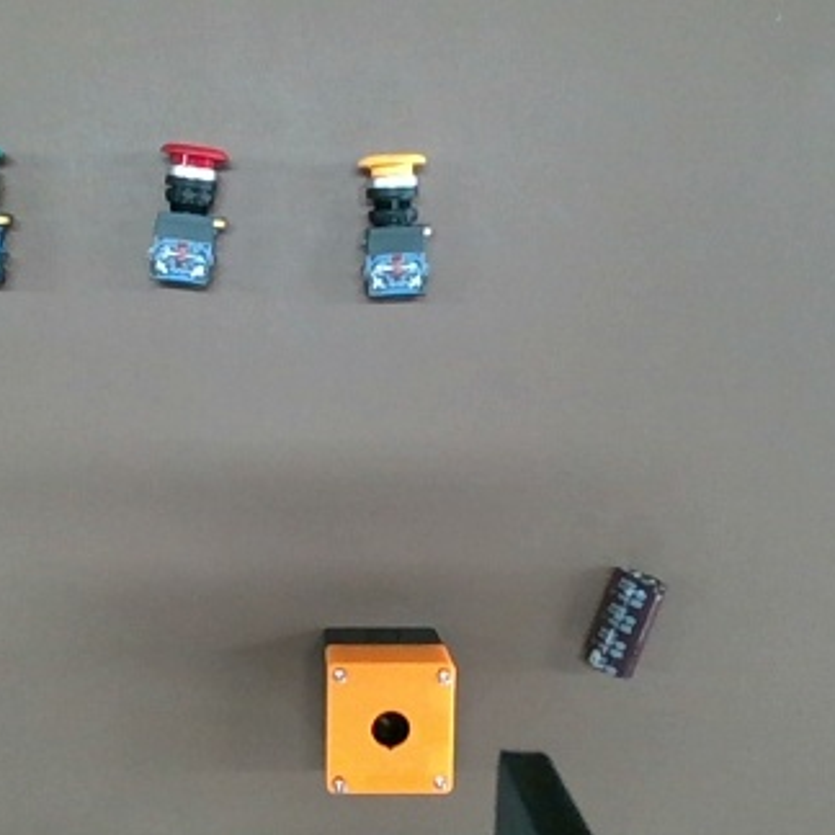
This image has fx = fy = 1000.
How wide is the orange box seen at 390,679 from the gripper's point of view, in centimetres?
It's about 7.2 centimetres across.
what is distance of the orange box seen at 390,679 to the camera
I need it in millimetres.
Roughly 566 millimetres from the viewpoint.
